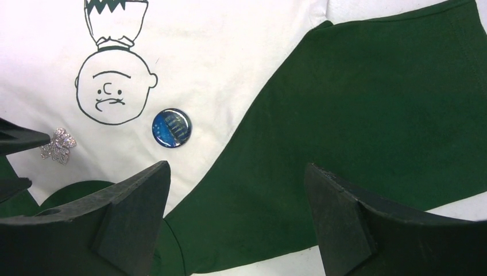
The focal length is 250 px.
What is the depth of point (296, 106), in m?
0.257
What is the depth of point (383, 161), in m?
0.246
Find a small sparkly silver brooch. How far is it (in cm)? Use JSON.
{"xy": [54, 149], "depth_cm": 29.7}
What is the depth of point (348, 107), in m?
0.250
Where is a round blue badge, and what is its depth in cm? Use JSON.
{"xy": [171, 123], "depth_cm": 27.3}
